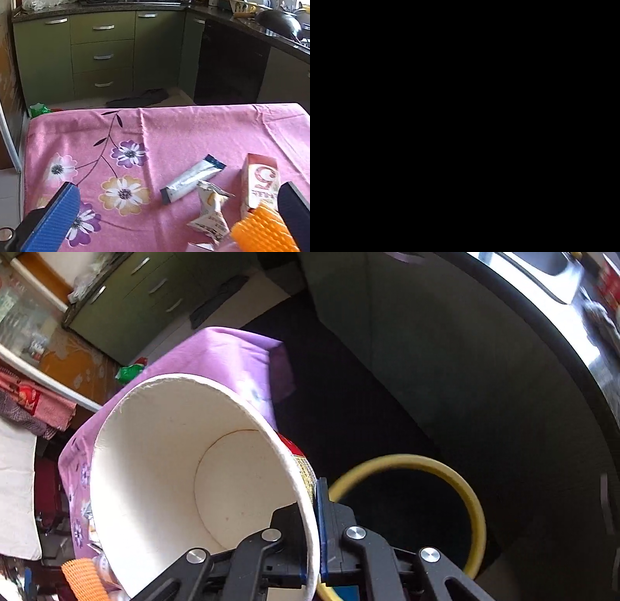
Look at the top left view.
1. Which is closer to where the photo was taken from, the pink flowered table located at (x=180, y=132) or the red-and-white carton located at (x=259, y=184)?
the red-and-white carton
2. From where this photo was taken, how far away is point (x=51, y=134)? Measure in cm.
42.0 cm
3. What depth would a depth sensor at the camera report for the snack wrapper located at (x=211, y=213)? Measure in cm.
26.4 cm
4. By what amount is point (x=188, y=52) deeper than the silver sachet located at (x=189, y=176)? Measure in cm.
141.4 cm
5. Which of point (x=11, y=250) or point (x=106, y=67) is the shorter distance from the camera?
point (x=11, y=250)
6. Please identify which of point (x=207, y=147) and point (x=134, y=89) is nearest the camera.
point (x=207, y=147)
